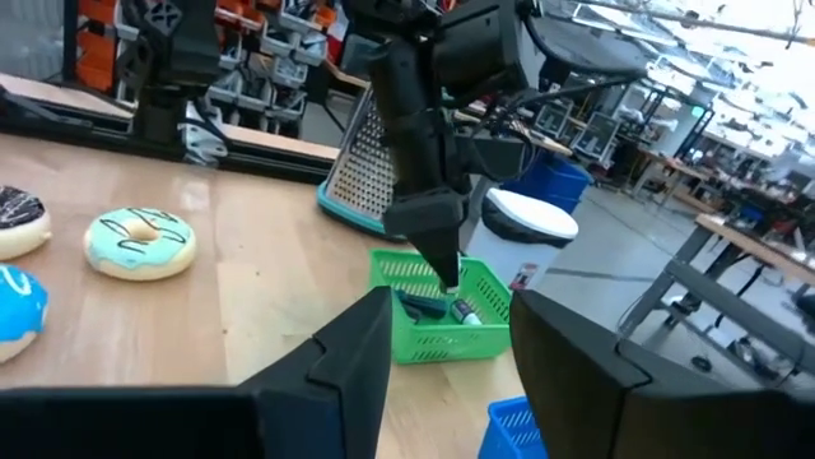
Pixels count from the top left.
(1) Would tapping the blue-iced doughnut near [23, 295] from the right move it closer to the middle of the image?
Solution: no
(2) If this photo were mirrored side-to-side, on which side of centre would the blue-iced doughnut be: right or left?
Solution: right
(3) To get the donut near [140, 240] out of the picture by the shortest sideways route, do I slide it right or left?
Solution: left
(4) From the camera's view, which way would the donut have to be slid to move it toward the gripper, right or left?
Solution: right
